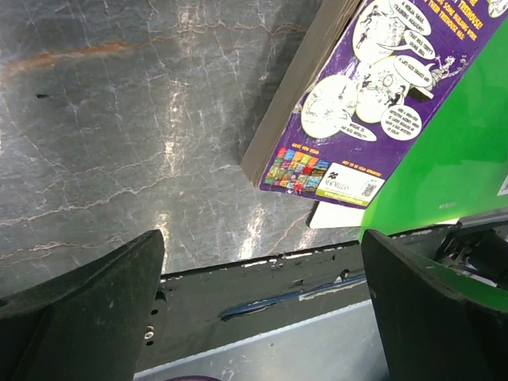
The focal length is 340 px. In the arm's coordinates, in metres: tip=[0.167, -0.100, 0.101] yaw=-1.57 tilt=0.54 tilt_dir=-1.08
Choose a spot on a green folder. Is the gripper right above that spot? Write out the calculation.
Green folder: at (491, 128)
Spot straight below the gripper: (192, 142)
Offset right in the image ≈ 0.301 m
Offset up in the image ≈ -0.051 m (measured in the arm's xy plane; from this camera angle, the point appears above the landing spot)
Image right, in the arm's axes = (cos(yaw), sin(yaw)) = (cos(-1.57), sin(-1.57)) = (0.001, -1.000)
Image up, in the arm's axes = (-sin(yaw), cos(yaw)) = (1.000, 0.001)
Move = offset right × image right + offset up × image up = 0.301 × (0.001, -1.000) + (-0.051) × (1.000, 0.001) = (-0.051, -0.301) m
Goal = tip + move = (0.167, -0.100) + (-0.051, -0.301) = (0.116, -0.401) m
Distance to move = √((-0.051)² + (-0.301)²) = 0.305 m
Lined up (within 0.02 m)? 0.305 ≥ 0.02, so no
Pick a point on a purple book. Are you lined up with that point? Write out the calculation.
Purple book: at (411, 41)
Spot straight below the gripper: (192, 142)
Offset right in the image ≈ 0.140 m
Offset up in the image ≈ 0.052 m
Image right, in the arm's axes = (cos(yaw), sin(yaw)) = (cos(-1.57), sin(-1.57)) = (0.001, -1.000)
Image up, in the arm's axes = (-sin(yaw), cos(yaw)) = (1.000, 0.001)
Move = offset right × image right + offset up × image up = 0.140 × (0.001, -1.000) + 0.052 × (1.000, 0.001) = (0.052, -0.140) m
Goal = tip + move = (0.167, -0.100) + (0.052, -0.140) = (0.219, -0.240) m
Distance to move = √(0.052² + (-0.140)²) = 0.149 m
Lined up (within 0.02 m)? 0.149 ≥ 0.02, so no
